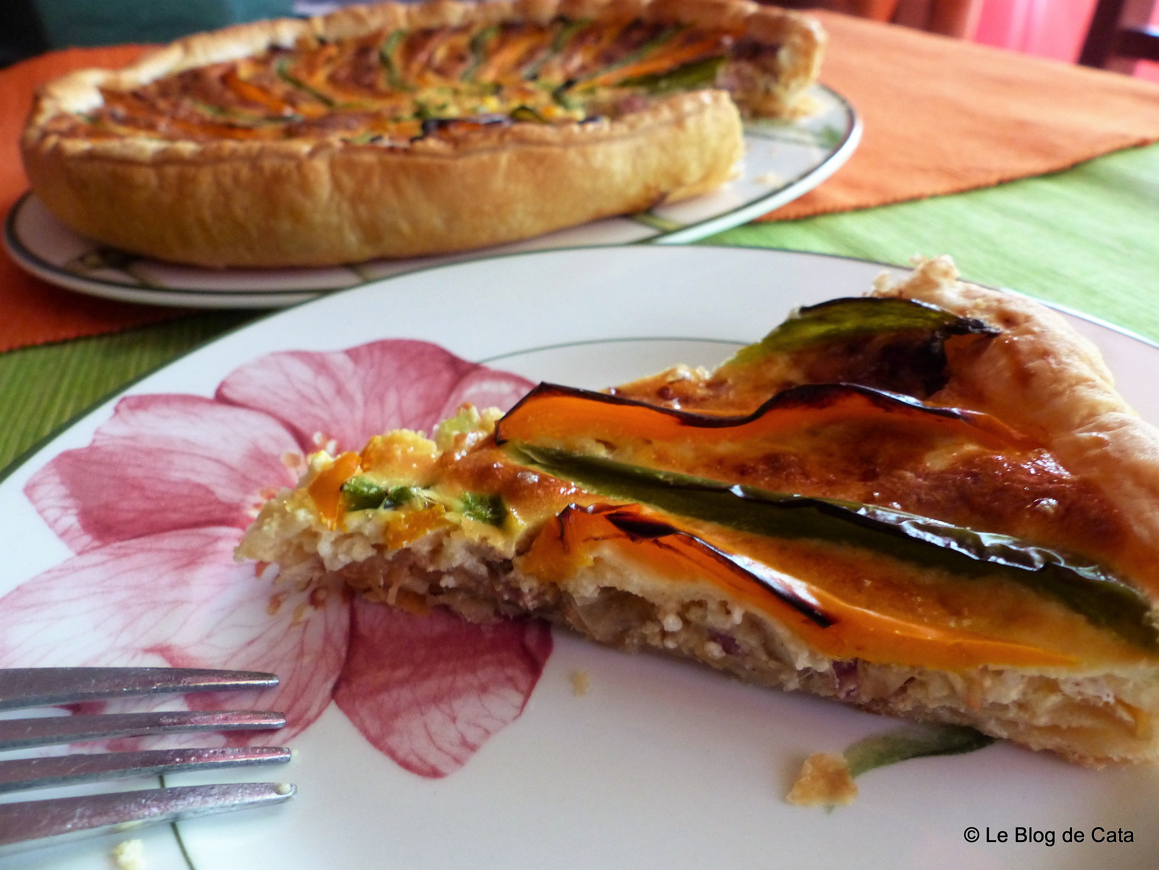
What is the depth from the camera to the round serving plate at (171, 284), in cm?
34.9
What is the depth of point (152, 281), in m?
0.338
